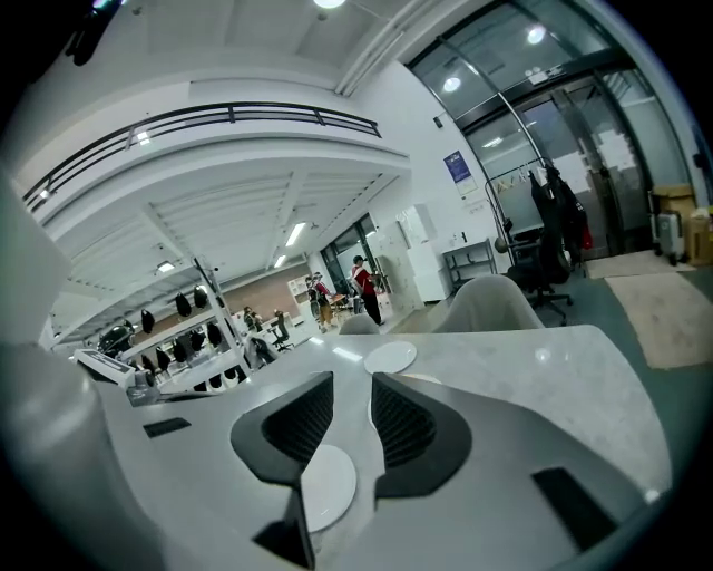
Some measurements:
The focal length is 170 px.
The range from the camera to the point at (457, 241) is two hundred fifty-two centimetres.
The distance from the point at (372, 306) to the point at (205, 282) is two hundred seventy-four centimetres.
The point at (409, 209) sits deeper in the scene than the point at (482, 267), by forty-one centimetres.
